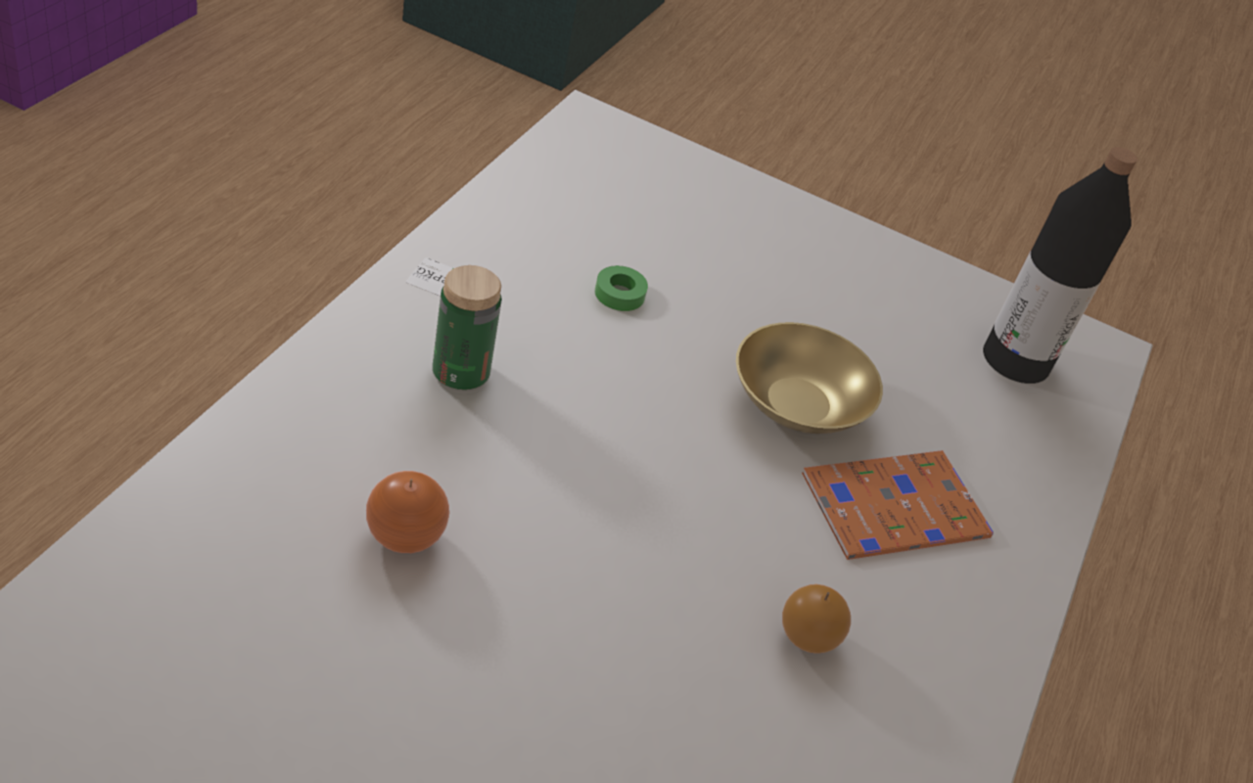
The picture puts the surface at [971, 500] at a depth of 1.49 meters.
Along the camera's viewing axis, the bottle seen at [1062, 272] is 1.55 meters out.
The 3D distance between the bowl seen at [808, 377] and the surface at [891, 503] comes to 0.20 meters.
The depth of the bowl seen at [808, 377] is 1.60 meters.
The depth at the jar seen at [467, 327] is 1.41 meters.
The depth at the surface at [456, 411] is 1.46 meters.
Of the surface at [549, 241] and the surface at [801, 635], nearest the camera position is the surface at [801, 635].
